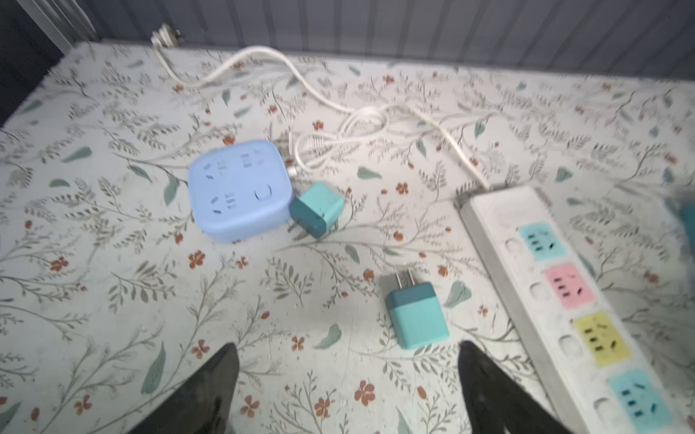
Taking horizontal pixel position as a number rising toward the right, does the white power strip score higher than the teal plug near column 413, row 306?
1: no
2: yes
2
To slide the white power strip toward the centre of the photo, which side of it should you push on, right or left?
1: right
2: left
1
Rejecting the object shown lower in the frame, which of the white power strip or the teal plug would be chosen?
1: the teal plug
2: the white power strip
1
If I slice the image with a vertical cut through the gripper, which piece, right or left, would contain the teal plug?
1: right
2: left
1
